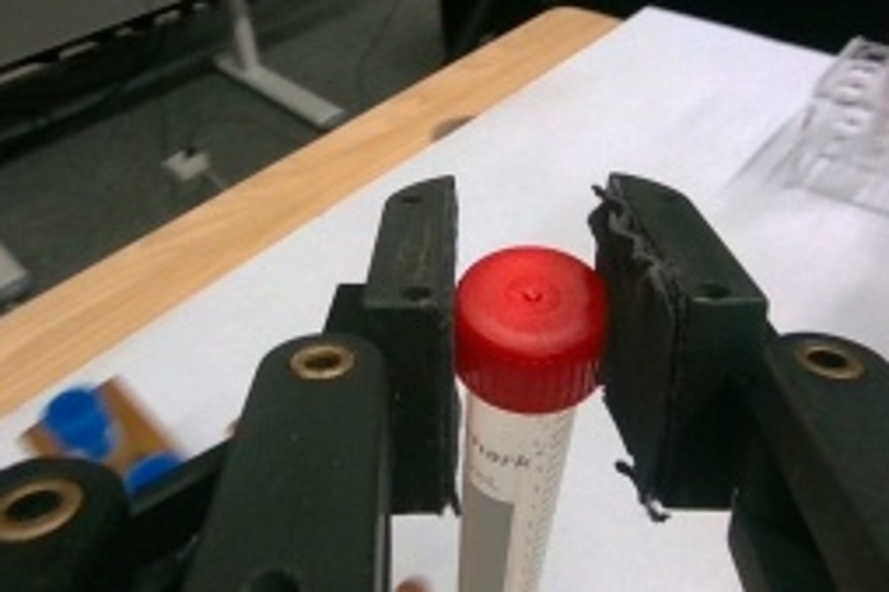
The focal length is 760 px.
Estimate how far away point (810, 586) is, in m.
0.069
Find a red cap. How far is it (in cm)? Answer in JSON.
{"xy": [533, 296], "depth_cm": 9.2}
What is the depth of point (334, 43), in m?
2.102
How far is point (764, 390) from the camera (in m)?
0.072
